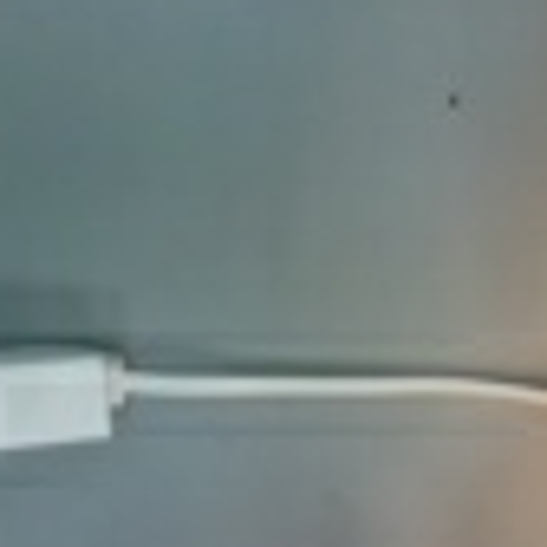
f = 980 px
What is the distance between the camera and the spot at pixel <426, 472>, in centimeters? Digits only.
Answer: 36
How far away from the viewer does the spot at pixel <153, 48> sit, in centimeters? Digits only.
Answer: 31
Can you tell how far the spot at pixel <374, 179> is from the camera, in centimeters? Digits only.
Answer: 32
Estimate depth: the spot at pixel <524, 341>. In centimeters, please. Digits only.
Answer: 34
depth from camera for the spot at pixel <146, 263>
In centimeters, please. Digits only.
Answer: 33
What's the distance to the spot at pixel <107, 270> from the camera position, in centimeters? Digits only.
Answer: 33
